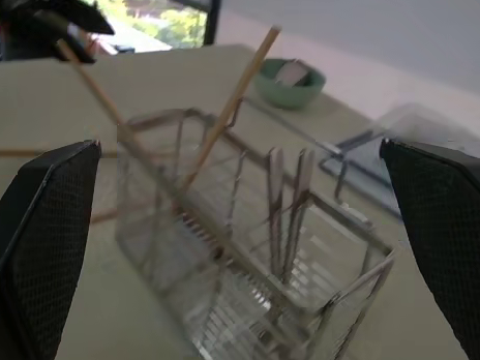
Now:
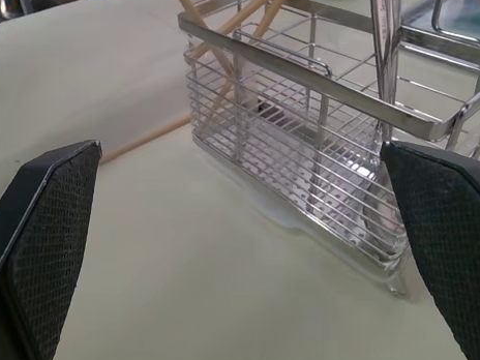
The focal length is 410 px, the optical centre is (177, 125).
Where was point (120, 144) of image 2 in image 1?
hidden
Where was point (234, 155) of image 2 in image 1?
[146, 268]
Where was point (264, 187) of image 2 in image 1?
[167, 309]
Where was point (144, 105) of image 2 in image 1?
hidden
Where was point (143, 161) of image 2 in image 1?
hidden
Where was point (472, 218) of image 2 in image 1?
on the gripper
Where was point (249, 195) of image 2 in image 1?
[154, 311]
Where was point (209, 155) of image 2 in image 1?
[127, 259]
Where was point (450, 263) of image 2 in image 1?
on the gripper
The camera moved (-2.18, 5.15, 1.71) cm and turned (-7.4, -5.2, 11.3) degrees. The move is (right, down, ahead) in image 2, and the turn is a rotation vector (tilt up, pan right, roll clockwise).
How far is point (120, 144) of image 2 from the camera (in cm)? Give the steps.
In image 1: hidden, so can't triangulate
Estimated depth ~ 41.8 cm
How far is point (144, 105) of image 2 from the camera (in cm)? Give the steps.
In image 1: hidden, so can't triangulate
Estimated depth ~ 46.6 cm
